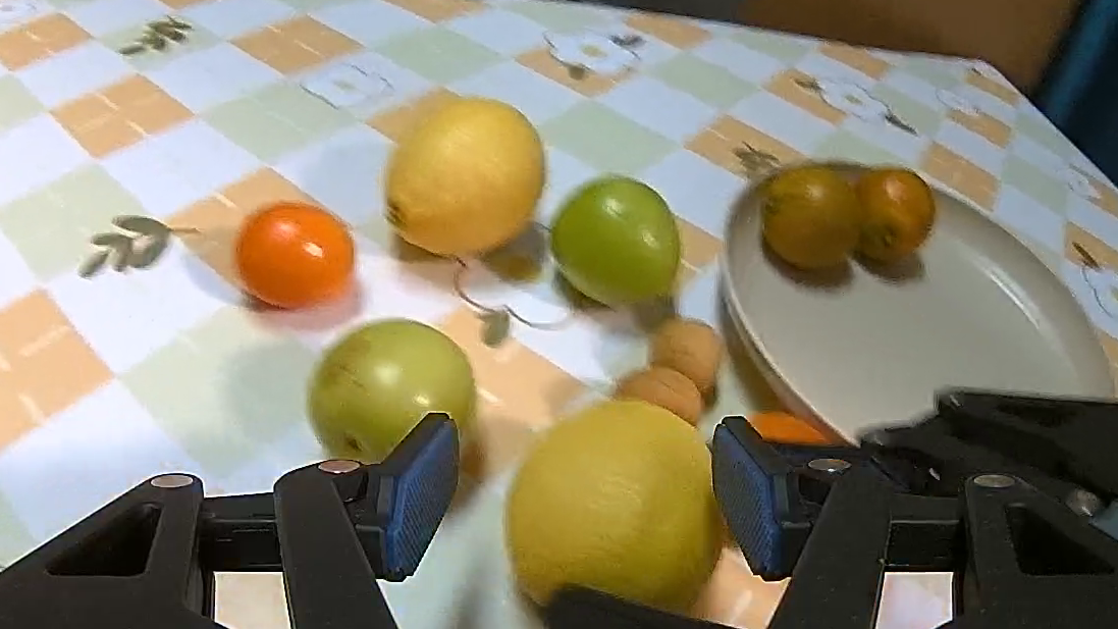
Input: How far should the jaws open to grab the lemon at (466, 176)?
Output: 5.7 cm
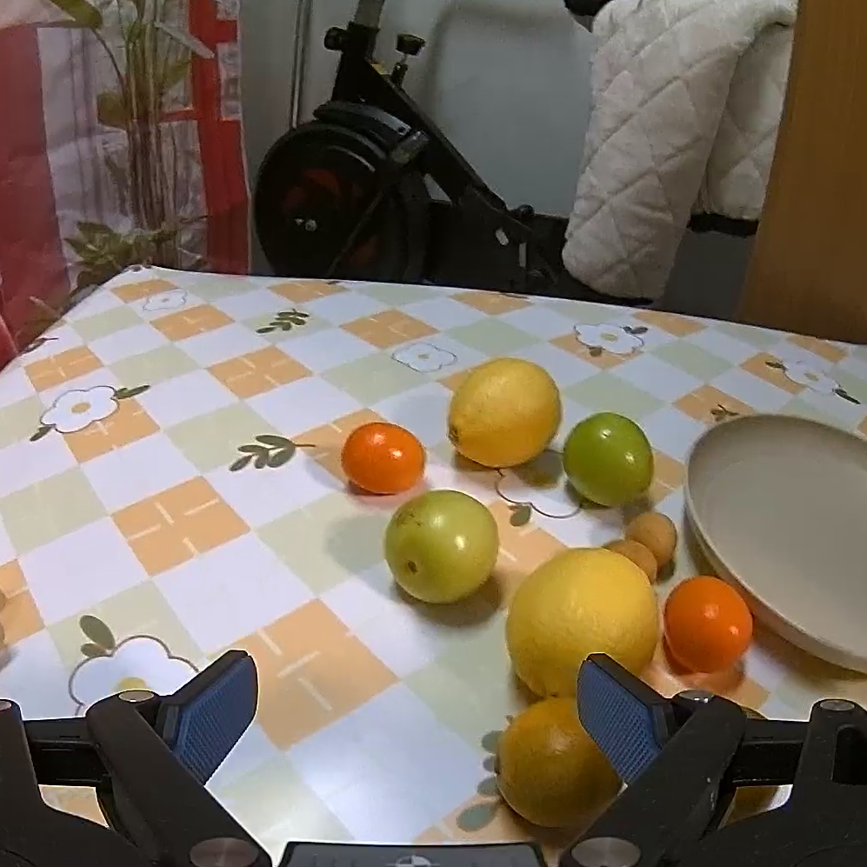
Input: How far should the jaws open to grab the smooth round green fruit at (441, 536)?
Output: 4.6 cm
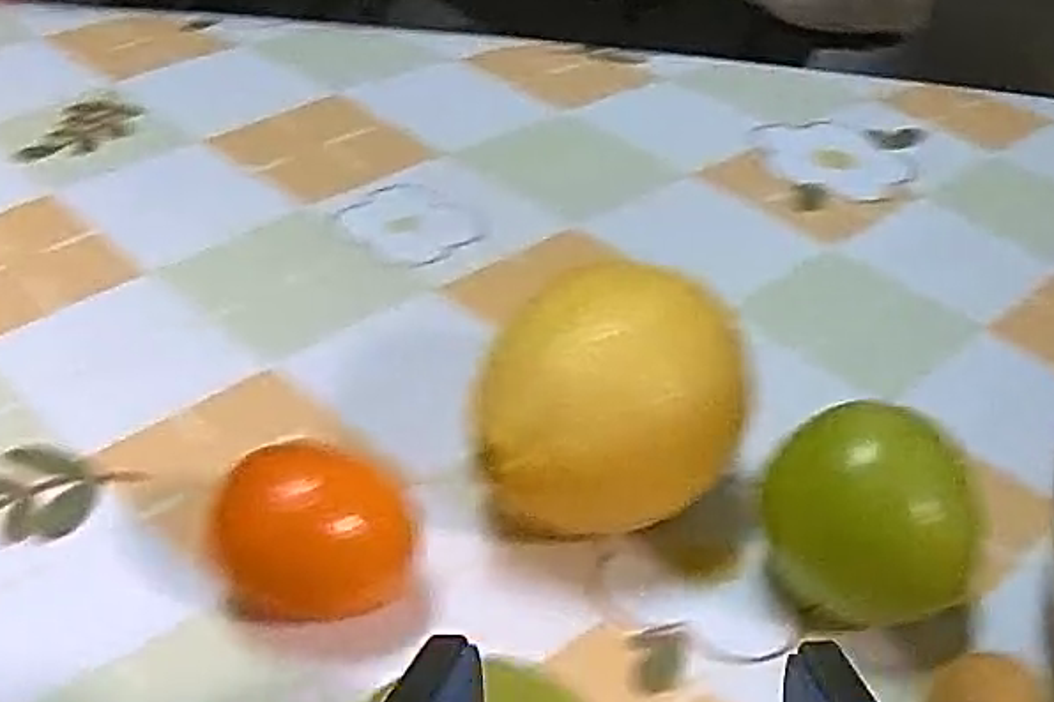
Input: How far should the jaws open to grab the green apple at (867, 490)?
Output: 4.4 cm
